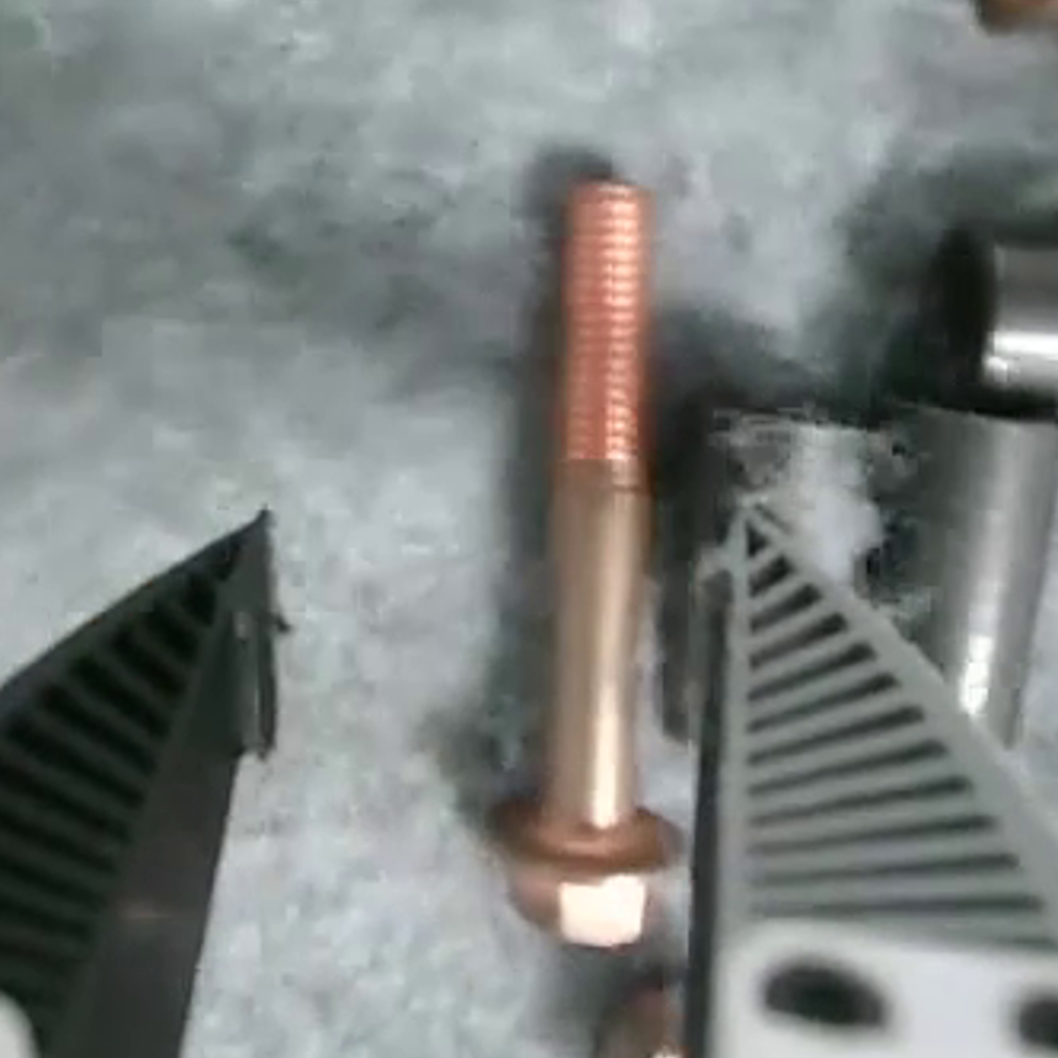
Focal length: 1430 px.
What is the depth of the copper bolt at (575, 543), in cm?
14.1
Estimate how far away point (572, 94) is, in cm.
14.2
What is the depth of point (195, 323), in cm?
14.5
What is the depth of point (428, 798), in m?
0.152
